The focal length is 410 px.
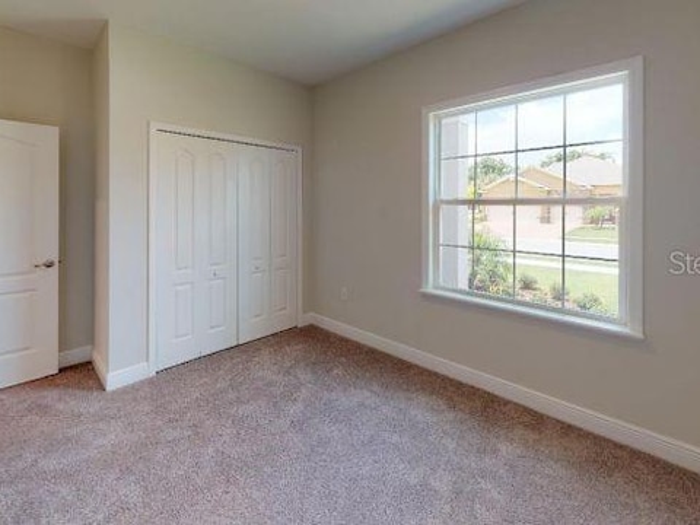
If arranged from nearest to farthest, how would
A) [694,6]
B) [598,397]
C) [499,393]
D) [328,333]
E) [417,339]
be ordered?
[694,6], [598,397], [499,393], [417,339], [328,333]

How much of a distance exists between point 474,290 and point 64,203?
322 centimetres

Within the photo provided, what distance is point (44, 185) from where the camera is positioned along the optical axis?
9.54 feet

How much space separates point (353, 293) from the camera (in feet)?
12.9

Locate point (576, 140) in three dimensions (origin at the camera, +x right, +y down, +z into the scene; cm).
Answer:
(133, -72, 247)

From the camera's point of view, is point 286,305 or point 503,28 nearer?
point 503,28

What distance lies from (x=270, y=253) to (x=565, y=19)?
291 cm

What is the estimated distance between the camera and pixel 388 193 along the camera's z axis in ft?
11.6

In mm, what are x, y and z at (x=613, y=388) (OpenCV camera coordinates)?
(1446, 695, 2312)

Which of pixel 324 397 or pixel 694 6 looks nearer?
pixel 694 6

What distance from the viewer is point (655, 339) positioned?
7.08ft

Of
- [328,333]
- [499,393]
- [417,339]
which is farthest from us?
[328,333]

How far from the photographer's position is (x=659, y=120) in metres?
2.09

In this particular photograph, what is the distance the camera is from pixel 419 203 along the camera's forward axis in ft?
10.8

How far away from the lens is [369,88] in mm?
3638

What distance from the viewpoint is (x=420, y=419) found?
8.20ft

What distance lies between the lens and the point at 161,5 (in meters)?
2.59

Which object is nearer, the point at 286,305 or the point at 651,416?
the point at 651,416

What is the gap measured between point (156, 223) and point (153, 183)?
1.01 ft

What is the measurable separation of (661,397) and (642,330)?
1.13ft

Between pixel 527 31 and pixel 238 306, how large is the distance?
3054 millimetres

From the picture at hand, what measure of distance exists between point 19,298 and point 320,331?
248 centimetres

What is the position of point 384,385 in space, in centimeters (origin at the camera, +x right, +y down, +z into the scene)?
(24, 89, 297)
